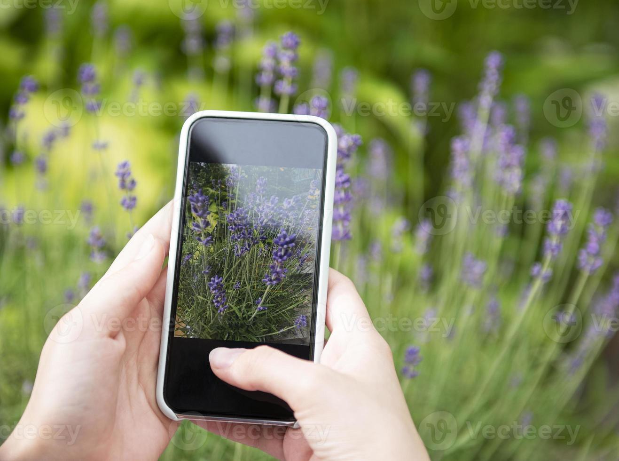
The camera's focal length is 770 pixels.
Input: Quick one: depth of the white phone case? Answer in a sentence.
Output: Seen from the camera, the white phone case lies at a depth of 375 millimeters.
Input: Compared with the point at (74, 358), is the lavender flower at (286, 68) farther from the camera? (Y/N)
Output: Y.
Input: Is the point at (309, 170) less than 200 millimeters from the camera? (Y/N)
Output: N.
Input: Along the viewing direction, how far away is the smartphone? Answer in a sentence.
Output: The distance from the camera to the smartphone comes out to 373 millimeters.
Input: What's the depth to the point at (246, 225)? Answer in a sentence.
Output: In this image, the depth of the point at (246, 225) is roughly 373 millimeters.
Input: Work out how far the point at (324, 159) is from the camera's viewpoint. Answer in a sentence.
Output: Judging by eye, the point at (324, 159) is 376 millimeters from the camera.
